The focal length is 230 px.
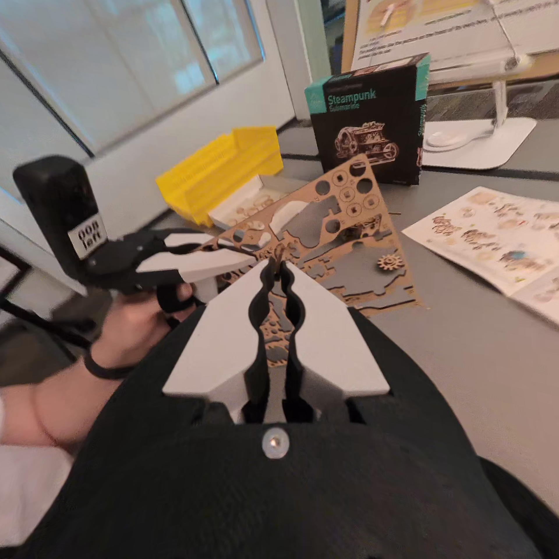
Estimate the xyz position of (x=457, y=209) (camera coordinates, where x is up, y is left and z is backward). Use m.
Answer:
(0.103, -0.261, -0.344)

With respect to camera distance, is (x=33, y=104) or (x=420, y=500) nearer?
(x=420, y=500)

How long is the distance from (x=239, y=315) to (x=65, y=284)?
9.459 ft

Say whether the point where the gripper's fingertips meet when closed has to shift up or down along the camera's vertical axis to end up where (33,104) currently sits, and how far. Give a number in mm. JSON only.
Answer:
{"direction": "up", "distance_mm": 1402}

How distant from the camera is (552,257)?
0.250 metres

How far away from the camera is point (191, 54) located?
7.932ft

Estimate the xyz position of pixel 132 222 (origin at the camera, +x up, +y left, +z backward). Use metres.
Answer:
(0.626, 1.607, -2.566)

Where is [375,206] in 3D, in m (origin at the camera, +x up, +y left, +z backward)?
(0.051, -0.068, -0.166)

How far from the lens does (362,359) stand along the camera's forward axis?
73 mm

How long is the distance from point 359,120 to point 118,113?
2.801 m

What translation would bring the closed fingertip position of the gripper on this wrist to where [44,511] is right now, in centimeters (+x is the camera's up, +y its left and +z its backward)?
(-24.7, 23.5, -8.3)

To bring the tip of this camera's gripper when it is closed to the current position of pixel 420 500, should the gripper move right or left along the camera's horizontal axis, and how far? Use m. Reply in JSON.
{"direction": "right", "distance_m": 0.027}

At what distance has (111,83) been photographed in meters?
2.126

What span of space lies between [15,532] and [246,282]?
1.090 ft

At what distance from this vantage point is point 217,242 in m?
0.207

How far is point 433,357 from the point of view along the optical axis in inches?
9.22

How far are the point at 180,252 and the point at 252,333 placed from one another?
17.9 cm

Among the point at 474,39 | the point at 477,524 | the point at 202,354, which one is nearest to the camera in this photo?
the point at 477,524

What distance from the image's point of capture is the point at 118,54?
2086 mm

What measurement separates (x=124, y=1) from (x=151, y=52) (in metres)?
0.333

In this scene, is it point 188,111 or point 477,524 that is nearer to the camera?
point 477,524

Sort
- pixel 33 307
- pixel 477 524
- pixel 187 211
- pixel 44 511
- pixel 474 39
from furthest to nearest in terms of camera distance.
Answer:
1. pixel 33 307
2. pixel 187 211
3. pixel 474 39
4. pixel 44 511
5. pixel 477 524

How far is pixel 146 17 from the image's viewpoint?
211.2cm

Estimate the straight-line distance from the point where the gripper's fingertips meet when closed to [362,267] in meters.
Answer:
0.220

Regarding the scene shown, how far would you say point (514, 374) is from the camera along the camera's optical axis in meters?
0.205

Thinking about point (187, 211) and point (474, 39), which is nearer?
point (474, 39)

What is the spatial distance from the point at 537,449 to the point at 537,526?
0.053 metres
